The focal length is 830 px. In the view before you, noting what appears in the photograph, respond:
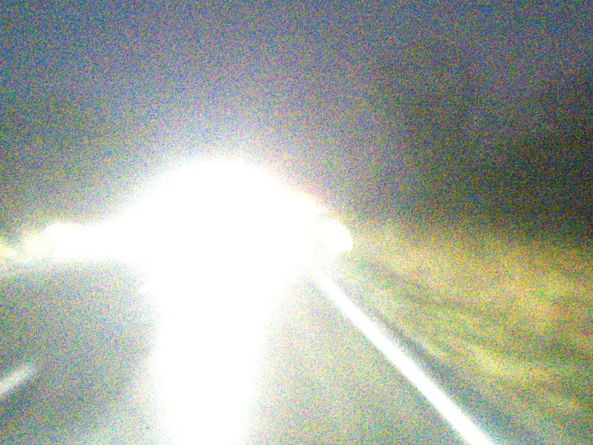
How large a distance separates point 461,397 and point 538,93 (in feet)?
44.4

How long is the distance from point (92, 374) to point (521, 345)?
214 inches

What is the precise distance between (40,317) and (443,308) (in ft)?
20.2

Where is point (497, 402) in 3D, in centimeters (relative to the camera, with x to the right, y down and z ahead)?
(165, 141, 694)

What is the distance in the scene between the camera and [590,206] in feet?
43.1

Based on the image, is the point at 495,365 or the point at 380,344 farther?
the point at 380,344

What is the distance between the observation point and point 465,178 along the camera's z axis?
2022cm

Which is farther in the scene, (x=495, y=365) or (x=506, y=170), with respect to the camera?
(x=506, y=170)

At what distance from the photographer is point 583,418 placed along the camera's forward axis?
6.50 m

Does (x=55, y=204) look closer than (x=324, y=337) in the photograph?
No

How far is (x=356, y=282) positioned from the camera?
1840 centimetres

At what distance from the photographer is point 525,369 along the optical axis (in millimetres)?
8206

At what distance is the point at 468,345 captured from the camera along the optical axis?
967 cm

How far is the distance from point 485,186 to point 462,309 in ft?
20.2

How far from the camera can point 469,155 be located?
19.3 metres

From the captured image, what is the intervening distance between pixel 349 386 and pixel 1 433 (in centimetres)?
303

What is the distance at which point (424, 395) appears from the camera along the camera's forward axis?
7.07m

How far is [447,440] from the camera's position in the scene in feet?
19.0

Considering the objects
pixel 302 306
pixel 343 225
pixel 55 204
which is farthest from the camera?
pixel 55 204

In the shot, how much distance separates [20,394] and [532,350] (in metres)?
5.87

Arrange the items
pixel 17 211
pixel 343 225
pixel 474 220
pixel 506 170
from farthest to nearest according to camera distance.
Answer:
pixel 17 211
pixel 343 225
pixel 474 220
pixel 506 170

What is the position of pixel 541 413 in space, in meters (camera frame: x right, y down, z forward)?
(1.86, 1.38, 6.41)

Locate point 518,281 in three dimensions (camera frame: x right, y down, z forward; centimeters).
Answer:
(427, 107, 1619)
